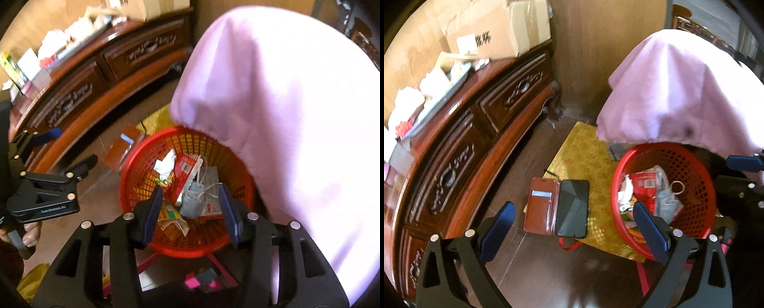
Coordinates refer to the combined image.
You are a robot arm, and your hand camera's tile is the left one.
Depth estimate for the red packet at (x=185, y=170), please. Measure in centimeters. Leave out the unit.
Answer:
27.8
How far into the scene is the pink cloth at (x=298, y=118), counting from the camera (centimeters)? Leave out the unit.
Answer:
7.6
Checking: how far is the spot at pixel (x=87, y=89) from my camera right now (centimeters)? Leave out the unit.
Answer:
36.7
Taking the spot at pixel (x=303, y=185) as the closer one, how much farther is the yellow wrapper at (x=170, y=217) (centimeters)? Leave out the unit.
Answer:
18.2
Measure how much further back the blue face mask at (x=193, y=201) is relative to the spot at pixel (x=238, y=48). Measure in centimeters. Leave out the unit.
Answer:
15.7
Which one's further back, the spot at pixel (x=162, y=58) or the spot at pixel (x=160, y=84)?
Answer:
spot at pixel (x=160, y=84)
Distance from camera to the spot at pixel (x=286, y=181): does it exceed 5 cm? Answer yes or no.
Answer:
Yes.
